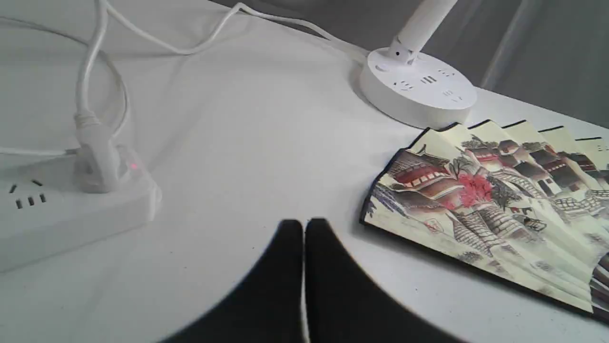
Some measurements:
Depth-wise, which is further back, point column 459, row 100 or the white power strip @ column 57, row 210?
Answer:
Point column 459, row 100
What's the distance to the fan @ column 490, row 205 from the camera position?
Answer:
41.1 cm
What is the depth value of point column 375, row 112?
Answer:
51.2 cm
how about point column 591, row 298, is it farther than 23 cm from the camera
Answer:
Yes
